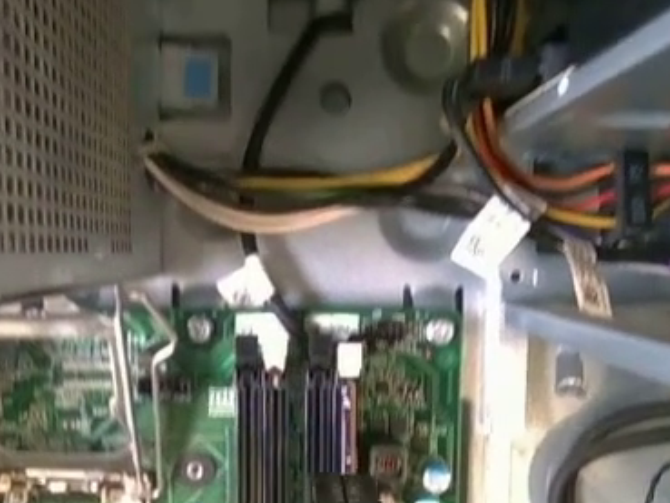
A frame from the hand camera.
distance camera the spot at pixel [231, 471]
21.3 cm.

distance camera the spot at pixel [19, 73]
10.8 cm.

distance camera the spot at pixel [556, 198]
19.3 cm.

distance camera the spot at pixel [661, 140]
18.6 cm.

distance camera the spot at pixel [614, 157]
19.9 cm.

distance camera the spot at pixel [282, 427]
20.8 cm.

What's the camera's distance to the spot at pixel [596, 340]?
15.0 cm.

